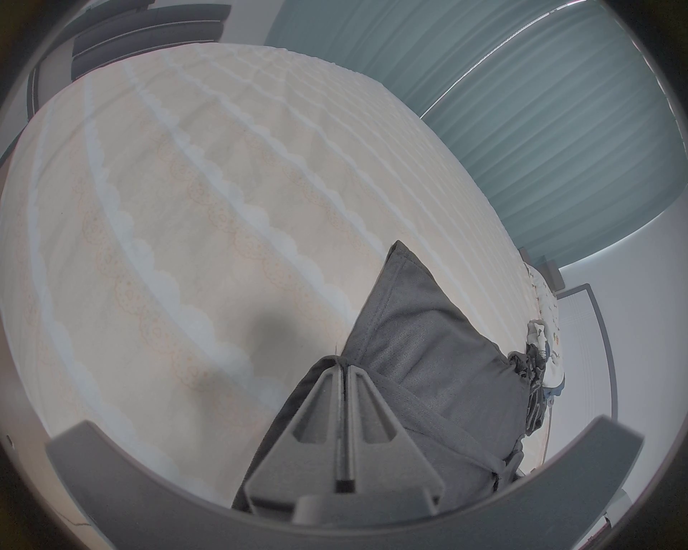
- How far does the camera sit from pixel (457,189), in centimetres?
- Approx. 48.0 cm.
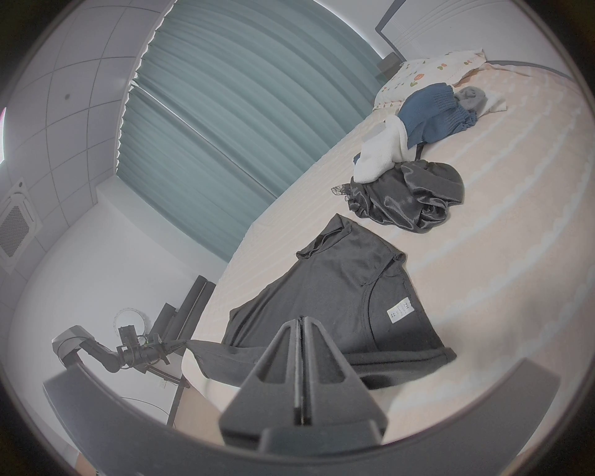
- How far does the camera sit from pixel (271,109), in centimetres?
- Approx. 123.7 cm.
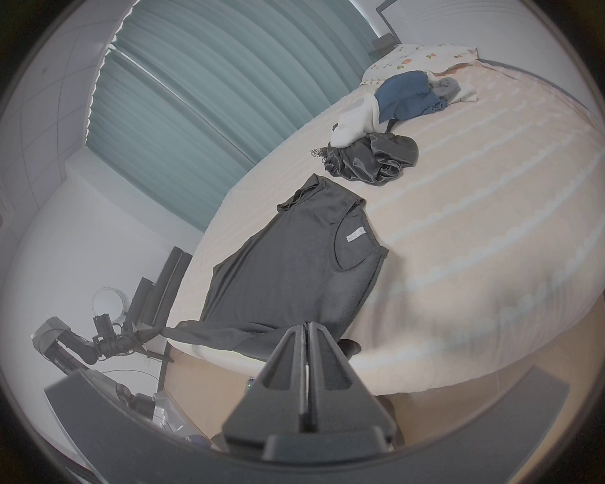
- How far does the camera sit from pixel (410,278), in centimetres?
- Approx. 17.7 cm.
